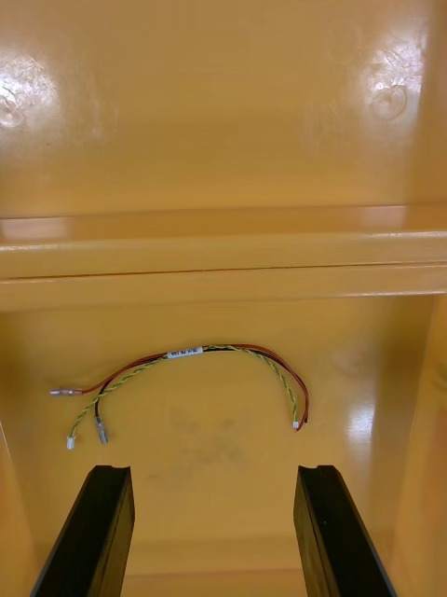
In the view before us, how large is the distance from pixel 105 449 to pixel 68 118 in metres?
0.220

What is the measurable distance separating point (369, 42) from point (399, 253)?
0.118 m

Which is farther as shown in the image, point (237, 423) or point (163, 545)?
point (163, 545)

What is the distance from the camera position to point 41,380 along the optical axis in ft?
0.816

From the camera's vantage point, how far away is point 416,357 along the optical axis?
0.826ft

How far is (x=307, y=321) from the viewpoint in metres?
0.241

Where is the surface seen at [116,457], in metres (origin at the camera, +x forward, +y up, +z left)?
(0.271, -0.118, 0.073)

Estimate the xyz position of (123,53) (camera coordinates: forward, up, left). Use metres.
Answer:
(0.189, 0.127, 0.048)

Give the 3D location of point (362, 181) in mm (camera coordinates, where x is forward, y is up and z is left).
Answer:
(214, 68, -86)

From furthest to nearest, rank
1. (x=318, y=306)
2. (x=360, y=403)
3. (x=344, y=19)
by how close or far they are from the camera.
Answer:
(x=360, y=403) → (x=318, y=306) → (x=344, y=19)

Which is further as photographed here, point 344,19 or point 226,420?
point 226,420

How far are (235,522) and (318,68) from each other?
1.061ft

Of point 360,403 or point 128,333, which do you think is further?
point 360,403

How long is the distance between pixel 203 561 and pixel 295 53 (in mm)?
374

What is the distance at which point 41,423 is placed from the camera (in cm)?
26.0

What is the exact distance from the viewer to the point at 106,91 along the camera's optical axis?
19.5cm

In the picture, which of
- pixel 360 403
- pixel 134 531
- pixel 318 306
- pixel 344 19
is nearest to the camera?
pixel 344 19

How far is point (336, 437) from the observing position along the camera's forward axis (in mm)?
271

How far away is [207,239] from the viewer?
158 mm

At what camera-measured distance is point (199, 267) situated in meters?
0.161

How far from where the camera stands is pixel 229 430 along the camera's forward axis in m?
0.266

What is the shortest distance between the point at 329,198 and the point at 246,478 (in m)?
0.212
